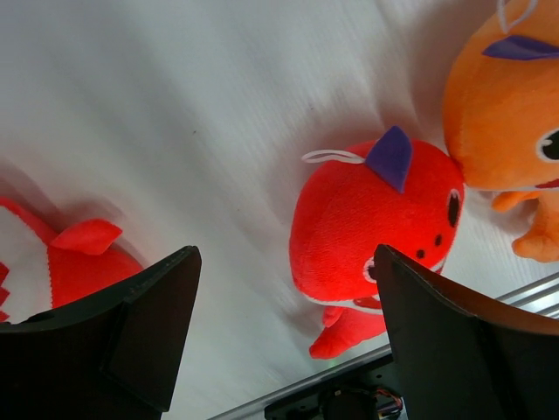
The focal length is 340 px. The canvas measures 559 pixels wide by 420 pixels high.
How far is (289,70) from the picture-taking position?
9.03 inches

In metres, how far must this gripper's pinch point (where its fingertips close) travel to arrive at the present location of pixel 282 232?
0.145

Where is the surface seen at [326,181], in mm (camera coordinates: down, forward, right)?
(-18, 207, 26)

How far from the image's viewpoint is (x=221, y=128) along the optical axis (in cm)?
24.6

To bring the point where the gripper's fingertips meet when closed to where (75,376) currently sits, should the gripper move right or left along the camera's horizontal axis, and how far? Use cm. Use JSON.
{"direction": "left", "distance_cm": 4.1}

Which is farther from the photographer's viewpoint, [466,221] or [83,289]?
[466,221]

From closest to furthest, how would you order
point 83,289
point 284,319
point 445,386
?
point 445,386 < point 83,289 < point 284,319

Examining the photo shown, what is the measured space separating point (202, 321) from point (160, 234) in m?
0.108

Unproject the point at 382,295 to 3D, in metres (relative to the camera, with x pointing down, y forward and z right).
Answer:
(0.034, 0.138, 0.040)

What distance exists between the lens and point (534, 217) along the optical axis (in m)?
0.291

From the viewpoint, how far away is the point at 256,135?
0.250m

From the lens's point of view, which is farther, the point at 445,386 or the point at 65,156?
the point at 65,156

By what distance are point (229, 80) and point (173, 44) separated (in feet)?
0.133

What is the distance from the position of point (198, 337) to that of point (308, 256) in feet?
0.683

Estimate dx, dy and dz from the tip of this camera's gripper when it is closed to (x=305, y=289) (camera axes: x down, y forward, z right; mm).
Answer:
(31, 69, 13)

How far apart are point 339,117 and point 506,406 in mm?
212

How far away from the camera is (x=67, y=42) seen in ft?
0.695

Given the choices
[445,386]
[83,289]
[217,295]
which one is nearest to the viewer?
[445,386]

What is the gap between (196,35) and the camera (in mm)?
215

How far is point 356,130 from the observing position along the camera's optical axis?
0.832ft

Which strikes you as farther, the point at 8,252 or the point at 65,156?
the point at 65,156

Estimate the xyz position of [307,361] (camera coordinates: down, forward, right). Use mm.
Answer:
(171, 384, 26)

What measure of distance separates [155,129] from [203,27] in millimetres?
77

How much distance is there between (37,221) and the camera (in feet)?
0.803

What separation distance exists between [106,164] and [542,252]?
35.4 centimetres

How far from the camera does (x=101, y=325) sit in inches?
2.84

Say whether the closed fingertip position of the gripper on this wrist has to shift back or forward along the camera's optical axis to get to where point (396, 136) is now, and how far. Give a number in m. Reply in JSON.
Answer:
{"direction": "forward", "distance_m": 0.031}
